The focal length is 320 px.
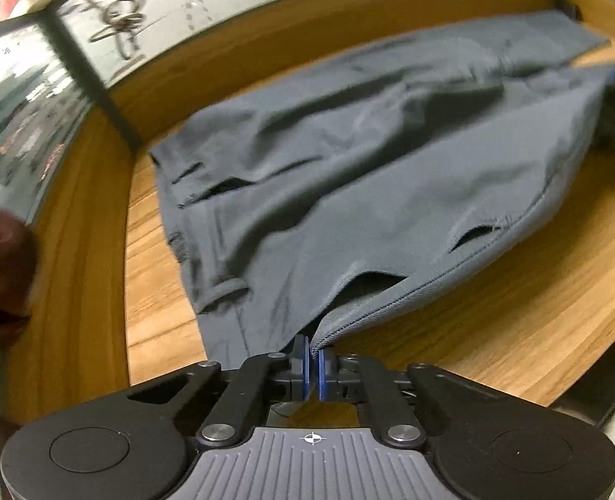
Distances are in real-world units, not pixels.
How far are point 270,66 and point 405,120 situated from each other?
0.325 meters

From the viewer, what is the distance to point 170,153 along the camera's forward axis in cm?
38.2

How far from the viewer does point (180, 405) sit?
6.8cm

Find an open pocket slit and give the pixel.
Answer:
(367, 281)

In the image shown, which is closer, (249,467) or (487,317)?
(249,467)

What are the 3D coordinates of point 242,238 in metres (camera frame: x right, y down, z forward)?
(-0.050, -0.009, 0.241)

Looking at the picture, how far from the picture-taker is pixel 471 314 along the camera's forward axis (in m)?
0.195

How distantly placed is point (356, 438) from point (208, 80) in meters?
0.554

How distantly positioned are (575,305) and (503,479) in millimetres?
209

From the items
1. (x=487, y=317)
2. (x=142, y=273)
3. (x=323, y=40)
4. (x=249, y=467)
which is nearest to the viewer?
(x=249, y=467)

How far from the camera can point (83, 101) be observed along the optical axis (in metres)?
0.371

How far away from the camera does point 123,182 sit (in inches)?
15.97

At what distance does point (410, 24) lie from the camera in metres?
0.479

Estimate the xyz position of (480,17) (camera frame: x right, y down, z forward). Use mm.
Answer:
(376, -517, 478)

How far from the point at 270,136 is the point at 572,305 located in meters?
0.331

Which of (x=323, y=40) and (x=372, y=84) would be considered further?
(x=323, y=40)

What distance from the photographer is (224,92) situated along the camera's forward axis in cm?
49.2

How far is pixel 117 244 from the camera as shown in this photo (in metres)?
0.326
